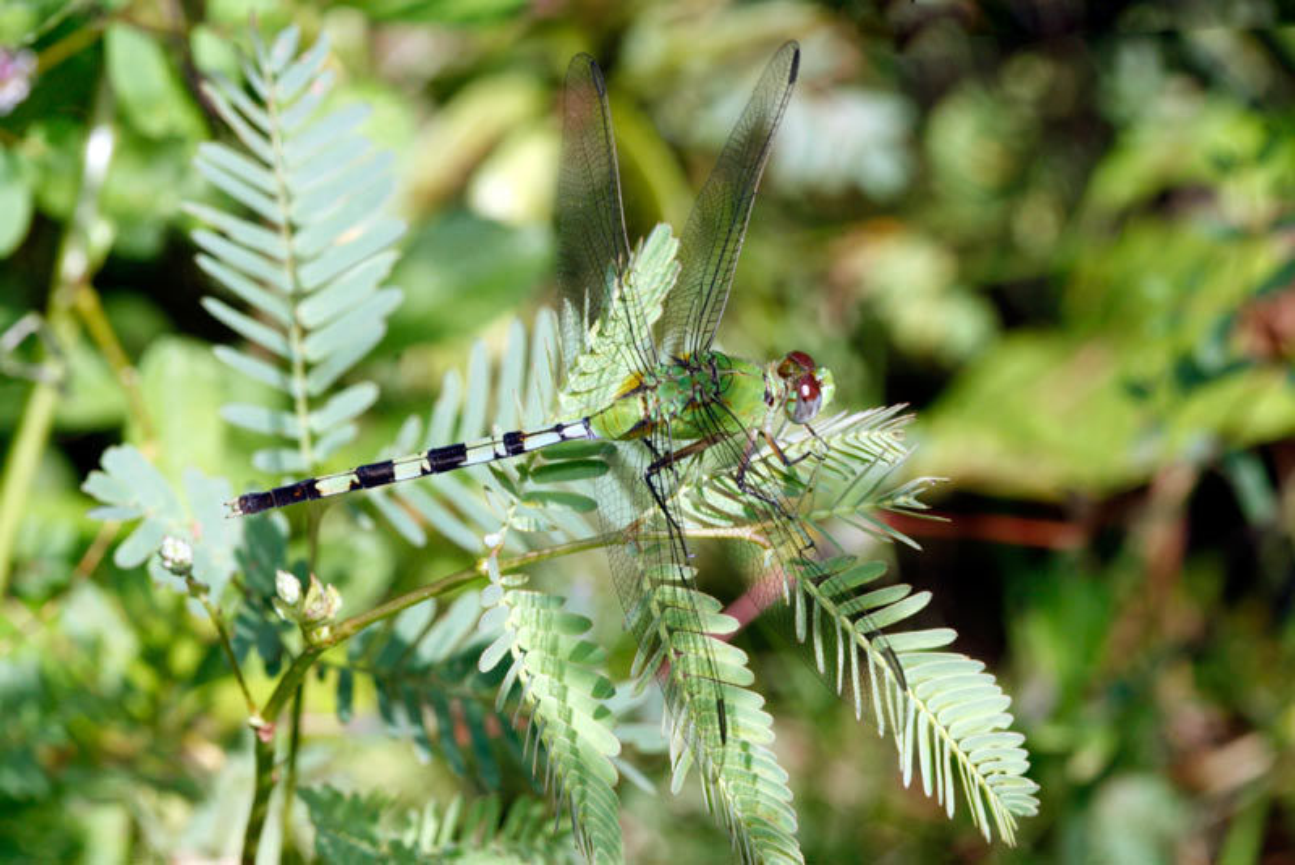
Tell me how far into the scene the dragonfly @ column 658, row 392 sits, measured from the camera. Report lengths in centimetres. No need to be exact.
12 cm
